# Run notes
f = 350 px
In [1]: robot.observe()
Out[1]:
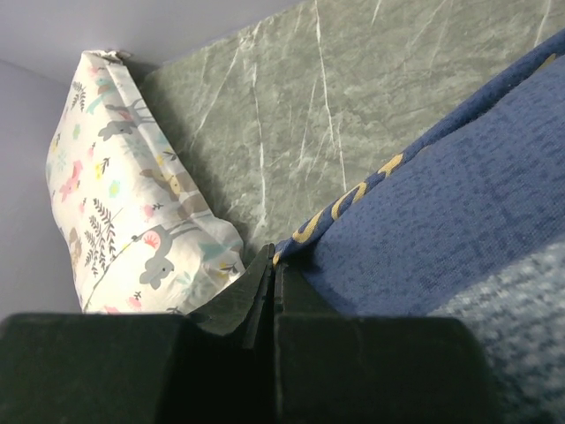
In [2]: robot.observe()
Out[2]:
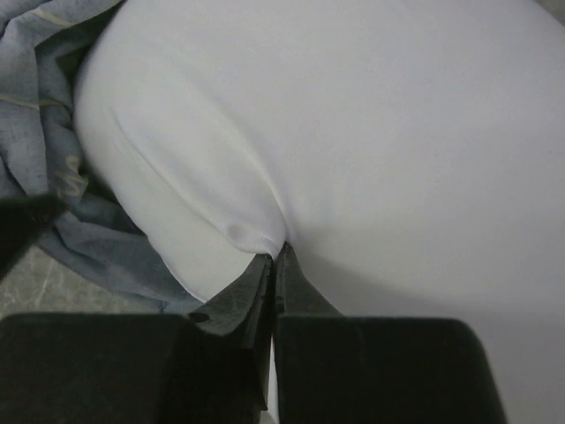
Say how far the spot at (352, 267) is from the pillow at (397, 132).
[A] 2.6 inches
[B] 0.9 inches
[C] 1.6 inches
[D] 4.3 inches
A
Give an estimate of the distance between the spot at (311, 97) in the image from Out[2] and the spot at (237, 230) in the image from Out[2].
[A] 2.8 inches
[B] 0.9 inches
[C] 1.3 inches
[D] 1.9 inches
A
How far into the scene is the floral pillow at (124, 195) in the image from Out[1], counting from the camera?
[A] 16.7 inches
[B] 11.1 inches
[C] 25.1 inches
A
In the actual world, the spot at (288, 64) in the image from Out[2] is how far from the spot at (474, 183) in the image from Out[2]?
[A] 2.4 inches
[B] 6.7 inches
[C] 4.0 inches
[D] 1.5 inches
C
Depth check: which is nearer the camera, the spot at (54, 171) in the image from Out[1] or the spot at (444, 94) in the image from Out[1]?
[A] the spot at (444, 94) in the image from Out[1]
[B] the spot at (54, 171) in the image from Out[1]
A
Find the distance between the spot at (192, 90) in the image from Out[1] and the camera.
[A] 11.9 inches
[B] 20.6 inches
B
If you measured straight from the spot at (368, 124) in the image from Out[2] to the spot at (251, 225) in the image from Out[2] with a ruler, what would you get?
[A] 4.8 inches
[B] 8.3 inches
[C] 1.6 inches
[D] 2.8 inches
D
